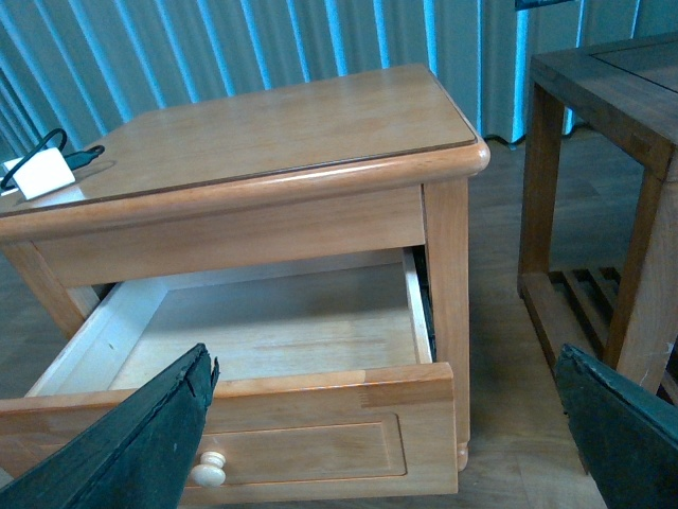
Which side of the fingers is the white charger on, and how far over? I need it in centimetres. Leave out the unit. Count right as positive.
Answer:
-29.2
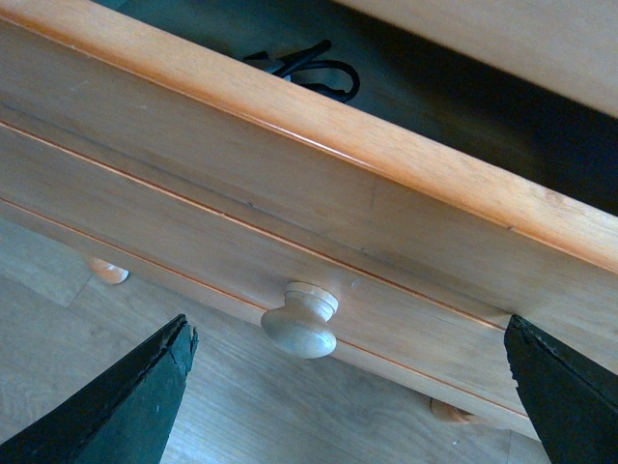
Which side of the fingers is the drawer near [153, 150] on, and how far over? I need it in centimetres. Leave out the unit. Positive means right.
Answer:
-4.1
